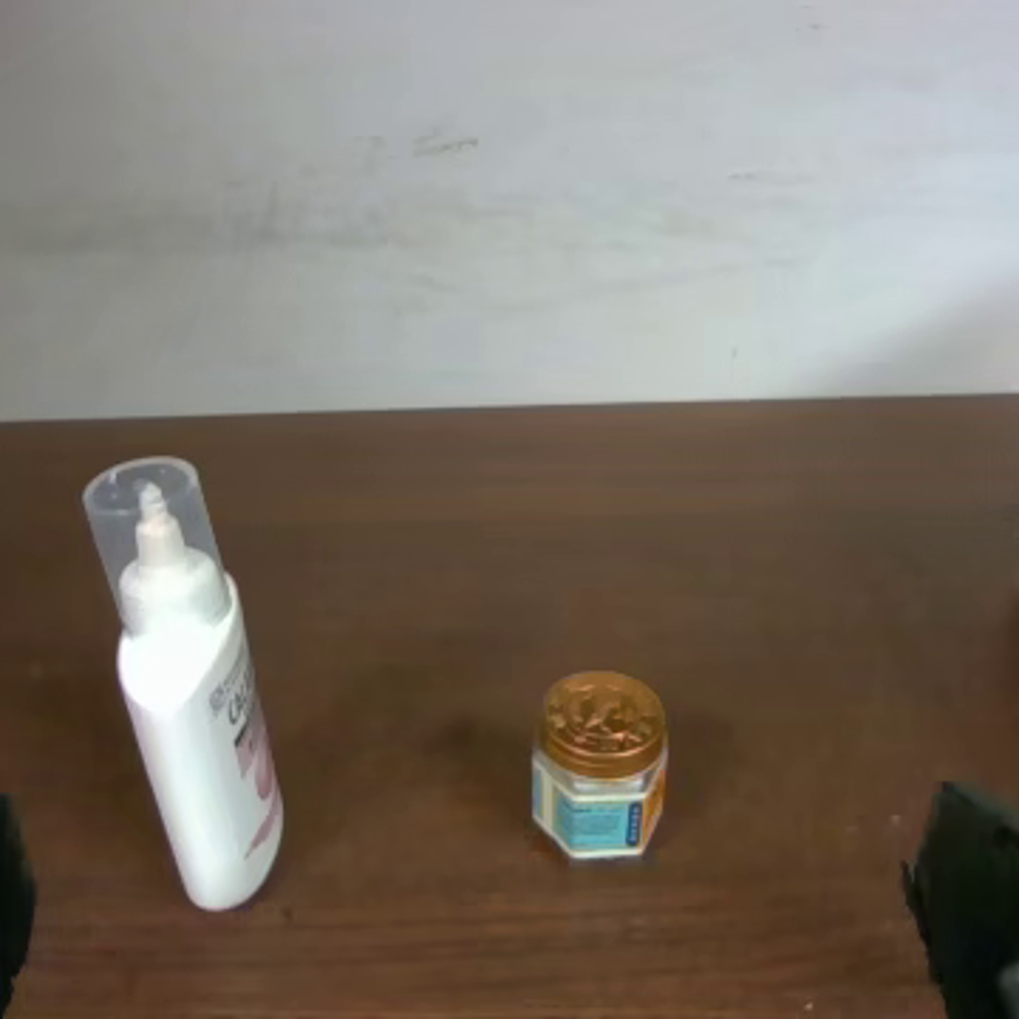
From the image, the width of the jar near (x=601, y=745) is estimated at 0.041 m.
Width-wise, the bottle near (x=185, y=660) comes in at 0.033 m.
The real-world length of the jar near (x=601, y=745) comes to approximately 0.059 m.
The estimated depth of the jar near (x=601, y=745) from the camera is 0.280 m.
